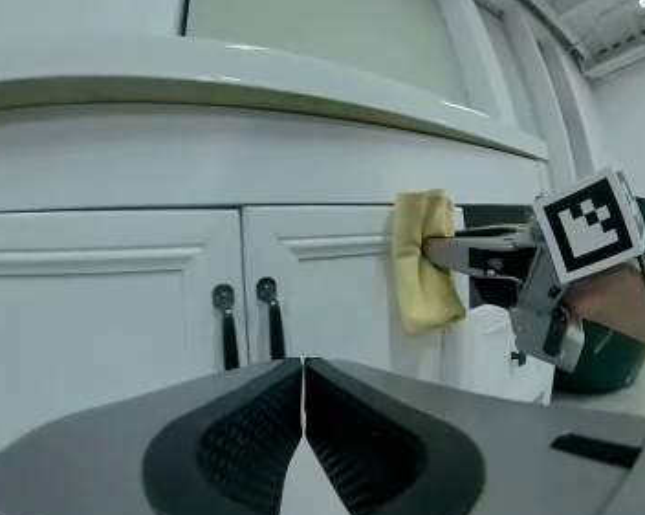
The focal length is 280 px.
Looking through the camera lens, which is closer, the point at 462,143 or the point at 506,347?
the point at 462,143

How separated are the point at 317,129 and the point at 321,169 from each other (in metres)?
0.043

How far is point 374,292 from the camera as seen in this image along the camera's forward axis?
0.292 m

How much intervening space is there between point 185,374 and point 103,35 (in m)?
0.287

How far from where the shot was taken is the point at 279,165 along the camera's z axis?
24.1cm

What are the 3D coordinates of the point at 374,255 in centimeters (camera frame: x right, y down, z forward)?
(5.5, -0.1, 29.2)

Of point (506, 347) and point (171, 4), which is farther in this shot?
point (171, 4)

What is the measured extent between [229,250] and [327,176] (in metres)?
0.117

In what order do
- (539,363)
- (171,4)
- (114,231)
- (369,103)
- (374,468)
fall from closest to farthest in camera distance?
(374,468) → (114,231) → (369,103) → (539,363) → (171,4)

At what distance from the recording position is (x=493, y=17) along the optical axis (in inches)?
72.52

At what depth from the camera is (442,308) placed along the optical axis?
0.306 metres

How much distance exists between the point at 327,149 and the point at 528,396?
22.70 inches

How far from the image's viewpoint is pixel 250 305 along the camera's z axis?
23.2 centimetres

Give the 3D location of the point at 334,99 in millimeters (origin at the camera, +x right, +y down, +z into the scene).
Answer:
(13, -150, 239)

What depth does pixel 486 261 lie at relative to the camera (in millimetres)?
236

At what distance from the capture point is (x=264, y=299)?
0.233 metres

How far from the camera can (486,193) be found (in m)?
0.383

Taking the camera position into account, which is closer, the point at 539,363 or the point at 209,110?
the point at 209,110

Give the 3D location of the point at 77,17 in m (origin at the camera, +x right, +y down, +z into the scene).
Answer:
(-0.720, -0.692, 0.449)

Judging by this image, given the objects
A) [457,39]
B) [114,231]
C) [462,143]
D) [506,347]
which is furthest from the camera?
[457,39]

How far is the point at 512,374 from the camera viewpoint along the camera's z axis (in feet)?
1.381

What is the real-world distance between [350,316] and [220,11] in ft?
3.908

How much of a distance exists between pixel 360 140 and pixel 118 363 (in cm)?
31.1
